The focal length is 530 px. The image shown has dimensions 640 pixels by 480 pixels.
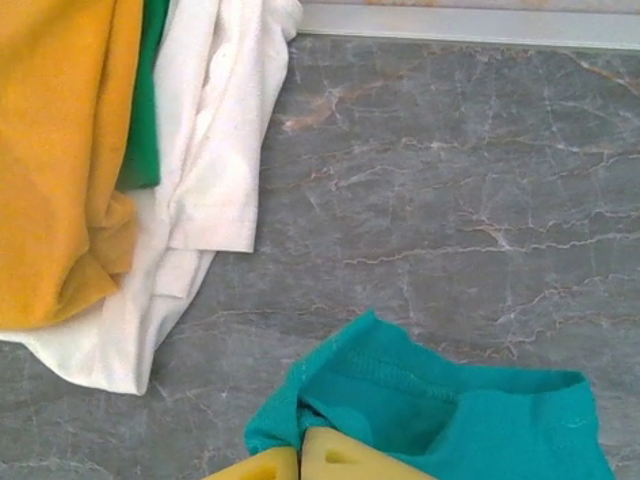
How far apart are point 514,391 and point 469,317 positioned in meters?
0.039

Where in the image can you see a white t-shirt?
[212, 141]

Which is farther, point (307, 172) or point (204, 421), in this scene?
point (307, 172)

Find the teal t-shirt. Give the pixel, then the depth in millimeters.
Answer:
(517, 458), 178 millimeters

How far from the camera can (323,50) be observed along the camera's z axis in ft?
0.935

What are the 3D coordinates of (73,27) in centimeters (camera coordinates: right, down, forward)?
(-11.2, -9.6, 24.0)

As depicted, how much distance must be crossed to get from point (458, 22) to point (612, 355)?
178 mm

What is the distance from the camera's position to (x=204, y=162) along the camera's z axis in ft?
0.802

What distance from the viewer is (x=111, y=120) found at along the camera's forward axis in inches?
9.09

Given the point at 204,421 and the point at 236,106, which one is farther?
the point at 236,106

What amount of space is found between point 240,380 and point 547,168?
165 millimetres

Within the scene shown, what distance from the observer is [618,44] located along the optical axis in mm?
262

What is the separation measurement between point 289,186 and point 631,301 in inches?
6.07

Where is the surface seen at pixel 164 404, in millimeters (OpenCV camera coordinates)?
(-69, 73, 229)

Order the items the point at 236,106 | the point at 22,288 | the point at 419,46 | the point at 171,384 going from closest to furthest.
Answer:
the point at 22,288
the point at 171,384
the point at 236,106
the point at 419,46

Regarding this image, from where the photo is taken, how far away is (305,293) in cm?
23.9

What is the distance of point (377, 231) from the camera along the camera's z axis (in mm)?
244

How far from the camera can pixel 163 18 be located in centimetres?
26.8

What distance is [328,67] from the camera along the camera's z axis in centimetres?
28.1
